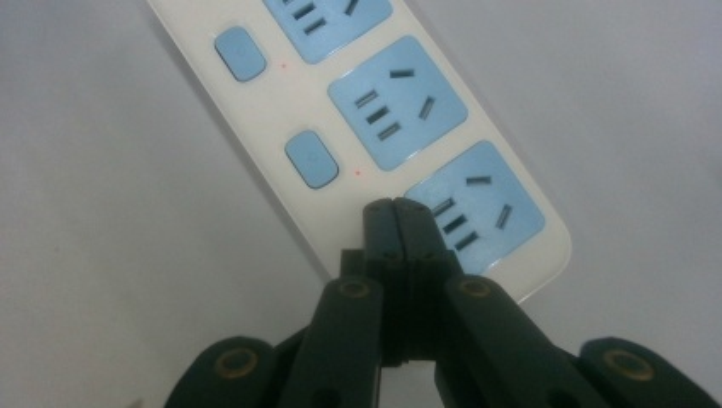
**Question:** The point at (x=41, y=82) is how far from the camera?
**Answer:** 5.8 inches

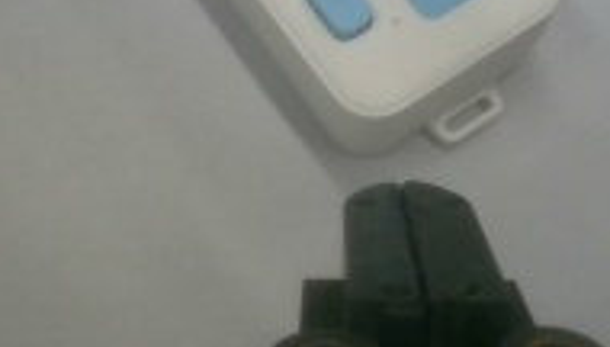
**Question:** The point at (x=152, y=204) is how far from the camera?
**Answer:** 7.7 inches

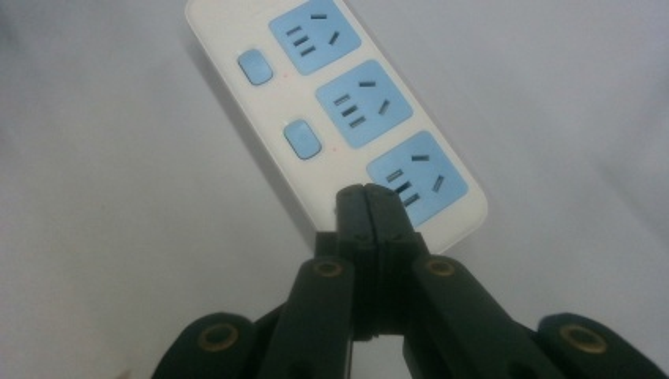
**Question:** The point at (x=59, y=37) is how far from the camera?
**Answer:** 7.5 inches

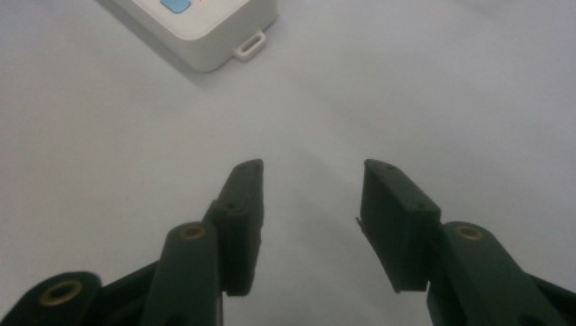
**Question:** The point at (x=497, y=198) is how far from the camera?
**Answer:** 5.8 inches

